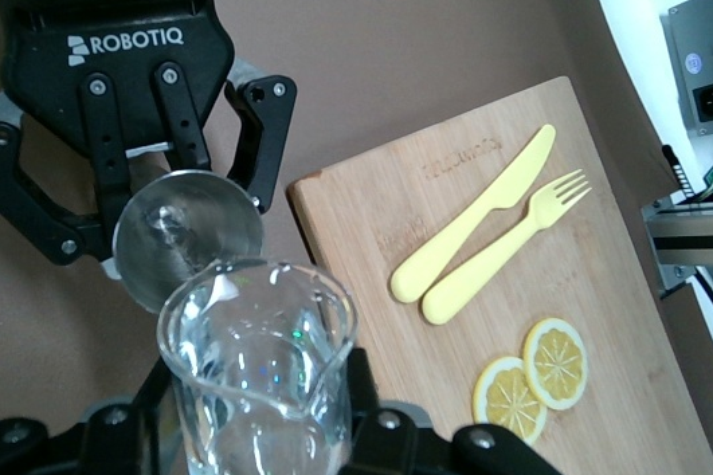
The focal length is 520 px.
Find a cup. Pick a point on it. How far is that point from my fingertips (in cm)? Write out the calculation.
Where the fingertips would meet: pixel (268, 375), depth ≈ 16.4 cm
Cup: pixel (255, 334), depth ≈ 15.0 cm
Ahead = object depth - fingertip depth = 15.0 - 16.4 = -1.4 cm
Right of the fingertips ≈ -0.3 cm
Down from the fingertips ≈ -1.7 cm
Total distance = √(ahead² + right² + down²) = √((-1.4)² + (-0.3)² + (-1.7)²) = 2.2 cm
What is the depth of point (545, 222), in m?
0.355
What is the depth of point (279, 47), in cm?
32.5
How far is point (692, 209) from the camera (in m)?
0.397
